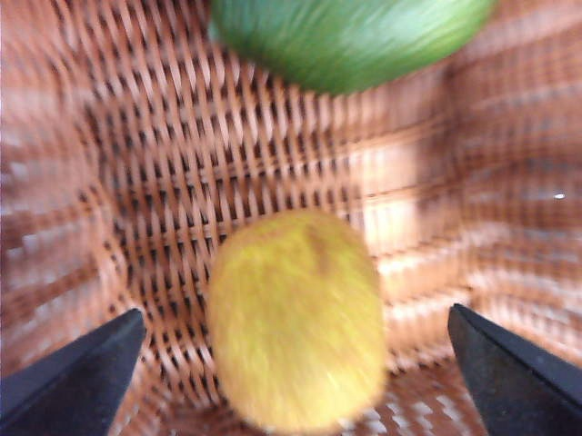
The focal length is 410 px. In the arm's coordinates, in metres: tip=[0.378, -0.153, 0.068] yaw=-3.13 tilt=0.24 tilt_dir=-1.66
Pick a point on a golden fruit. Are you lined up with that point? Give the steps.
Golden fruit: pixel (296, 319)
Going straight down, the gripper lands at: (301, 317)
Offset right in the picture ≈ -0.002 m
Offset up in the picture ≈ 0.004 m
Picture right, in the arm's axes = (cos(yaw), sin(yaw)) = (cos(-3.13), sin(-3.13)) = (-1.000, -0.012)
Picture up, in the arm's axes = (-sin(yaw), cos(yaw)) = (0.012, -1.000)
Move = offset right · picture right + offset up · picture up = -0.002 · (-1.000, -0.012) + 0.004 · (0.012, -1.000) = (0.002, -0.004) m
Goal = tip + move = (0.378, -0.153) + (0.002, -0.004) = (0.380, -0.157) m
Distance to move = √(0.002² + (-0.004)²) = 0.004 m
Lined up (within 0.02 m)? 0.004 < 0.02, so yes
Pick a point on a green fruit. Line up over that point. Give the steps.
Green fruit: pixel (350, 37)
Going straight down, the gripper lands at: (301, 317)
Offset right in the picture ≈ 0.013 m
Offset up in the picture ≈ 0.078 m
Picture right, in the arm's axes = (cos(yaw), sin(yaw)) = (cos(-3.13), sin(-3.13)) = (-1.000, -0.012)
Picture up, in the arm's axes = (-sin(yaw), cos(yaw)) = (0.012, -1.000)
Move = offset right · picture right + offset up · picture up = 0.013 · (-1.000, -0.012) + 0.078 · (0.012, -1.000) = (-0.012, -0.078) m
Goal = tip + move = (0.378, -0.153) + (-0.012, -0.078) = (0.366, -0.231) m
Distance to move = √((-0.012)² + (-0.078)²) = 0.079 m
Lined up before the move (within 0.02 m)? 0.079 ≥ 0.02, so no
